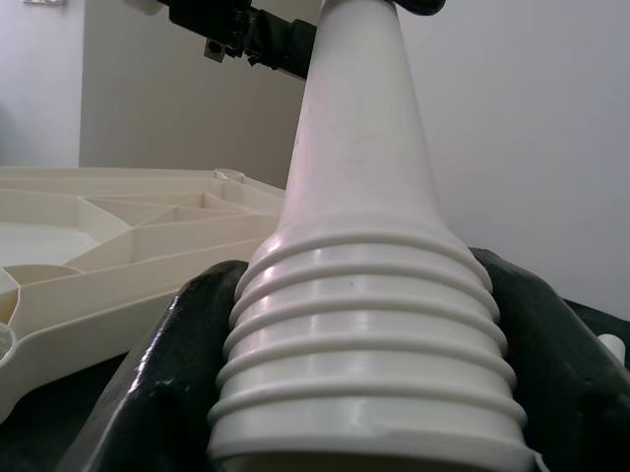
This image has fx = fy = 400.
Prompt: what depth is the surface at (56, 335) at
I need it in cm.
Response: 21 cm.

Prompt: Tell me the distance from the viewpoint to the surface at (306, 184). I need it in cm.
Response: 8 cm.

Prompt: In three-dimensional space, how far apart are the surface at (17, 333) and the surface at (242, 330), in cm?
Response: 19 cm.

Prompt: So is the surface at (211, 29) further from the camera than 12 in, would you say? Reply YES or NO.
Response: NO.

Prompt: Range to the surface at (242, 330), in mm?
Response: 62 mm.

